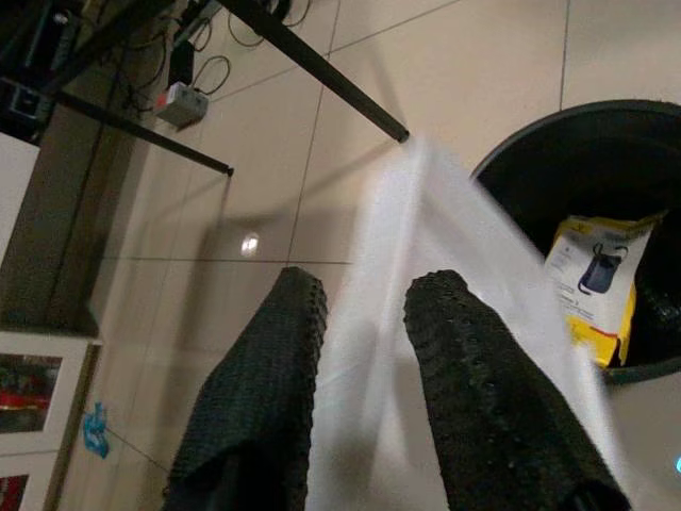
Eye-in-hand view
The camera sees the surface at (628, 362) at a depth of 17.8 in.
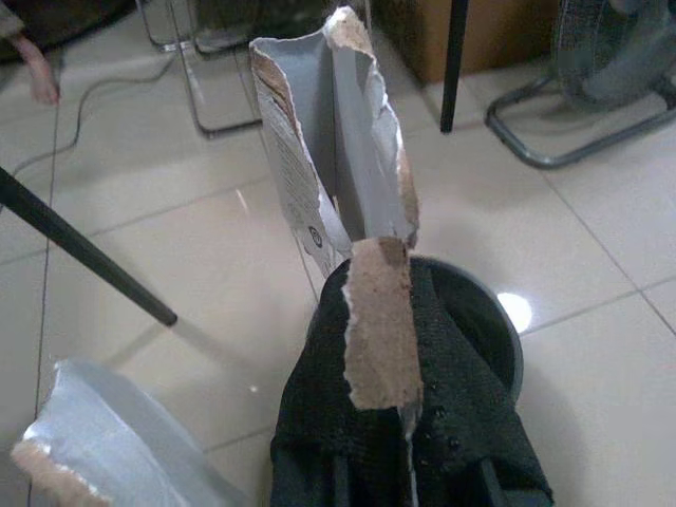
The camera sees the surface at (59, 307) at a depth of 34.4 in.
